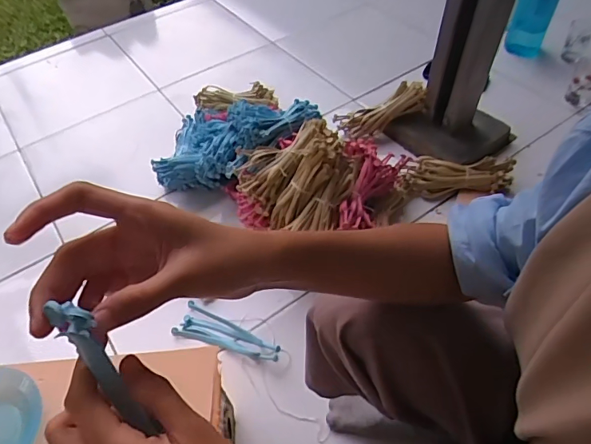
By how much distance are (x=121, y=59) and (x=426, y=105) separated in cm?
103.2

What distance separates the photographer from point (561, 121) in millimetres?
1049

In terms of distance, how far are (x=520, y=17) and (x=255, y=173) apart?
844 millimetres

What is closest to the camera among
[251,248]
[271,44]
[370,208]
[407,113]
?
[251,248]

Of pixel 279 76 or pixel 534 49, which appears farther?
pixel 279 76

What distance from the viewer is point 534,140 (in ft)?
3.338

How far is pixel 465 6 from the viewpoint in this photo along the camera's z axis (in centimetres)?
79.6

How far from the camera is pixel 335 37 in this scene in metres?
1.386

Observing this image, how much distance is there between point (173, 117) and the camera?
4.094ft

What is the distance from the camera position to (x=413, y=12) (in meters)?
1.380

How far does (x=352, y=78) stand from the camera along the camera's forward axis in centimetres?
150.5

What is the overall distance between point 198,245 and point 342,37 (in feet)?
4.307

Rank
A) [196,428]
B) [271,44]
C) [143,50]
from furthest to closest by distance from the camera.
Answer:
[143,50]
[271,44]
[196,428]

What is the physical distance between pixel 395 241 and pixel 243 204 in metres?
0.522

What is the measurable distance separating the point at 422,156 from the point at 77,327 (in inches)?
33.14

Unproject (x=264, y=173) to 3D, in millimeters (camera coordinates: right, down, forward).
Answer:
(-55, -87, 806)

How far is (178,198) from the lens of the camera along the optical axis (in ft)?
3.297

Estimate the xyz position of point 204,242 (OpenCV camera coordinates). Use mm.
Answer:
(-50, 11, 244)

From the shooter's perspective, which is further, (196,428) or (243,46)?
(243,46)

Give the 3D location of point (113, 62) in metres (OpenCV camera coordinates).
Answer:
(-0.600, -0.524, 1.469)

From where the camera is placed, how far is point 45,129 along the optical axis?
1495 millimetres

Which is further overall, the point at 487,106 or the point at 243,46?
the point at 243,46

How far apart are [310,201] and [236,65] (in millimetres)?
722
